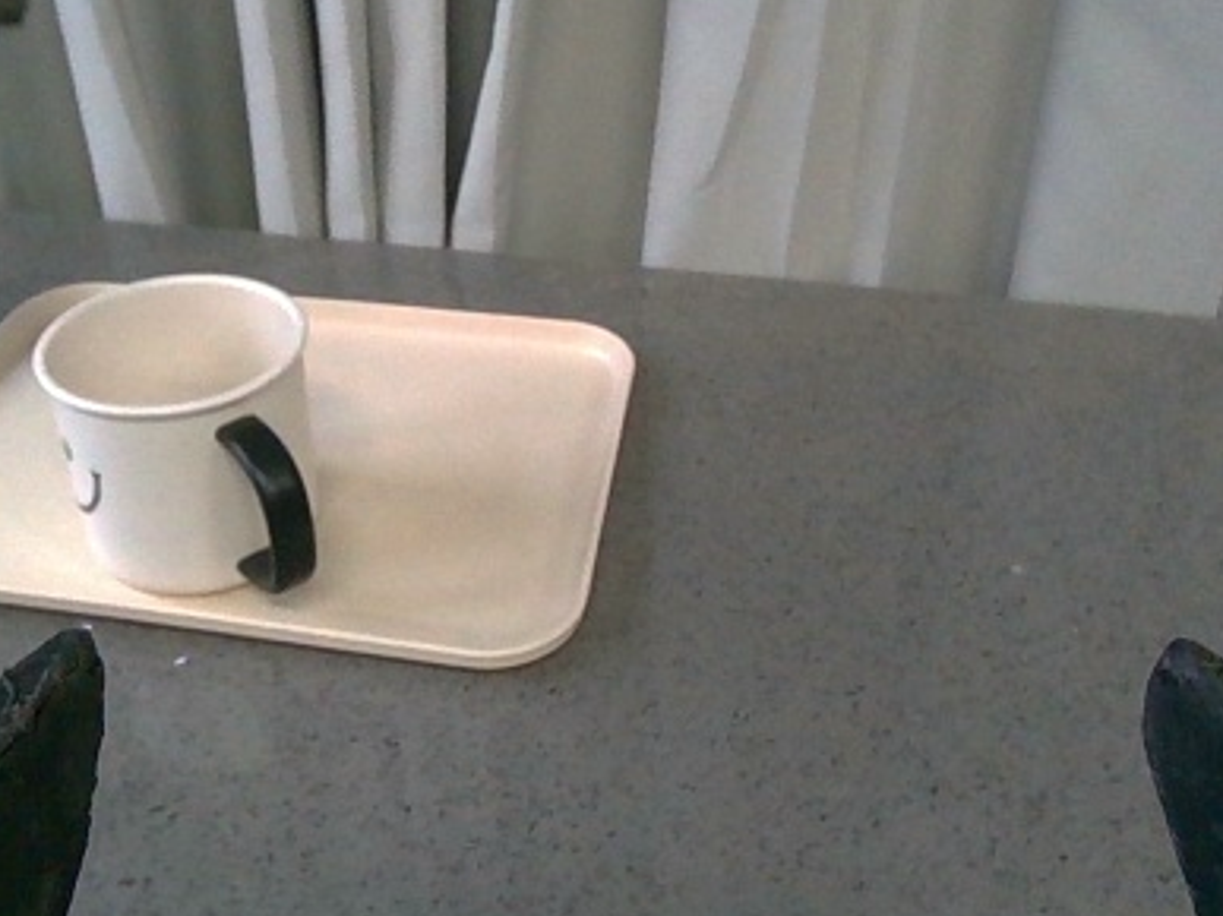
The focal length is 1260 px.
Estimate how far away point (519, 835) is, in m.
0.368
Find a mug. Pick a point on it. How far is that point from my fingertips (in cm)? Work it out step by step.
Where the fingertips would meet: at (621, 673), depth ≈ 10.0 cm
Mug: at (175, 374), depth ≈ 47.2 cm
Ahead = object depth - fingertip depth = 47.2 - 10.0 = 37.2 cm
Right of the fingertips ≈ -13.8 cm
Down from the fingertips ≈ -2.9 cm
Straight-line distance = sqrt(ahead^2 + right^2 + down^2) = sqrt(37.2^2 + (-13.8)^2 + (-2.9)^2) = 39.8 cm
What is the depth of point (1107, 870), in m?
0.357
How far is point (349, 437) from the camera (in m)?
0.542
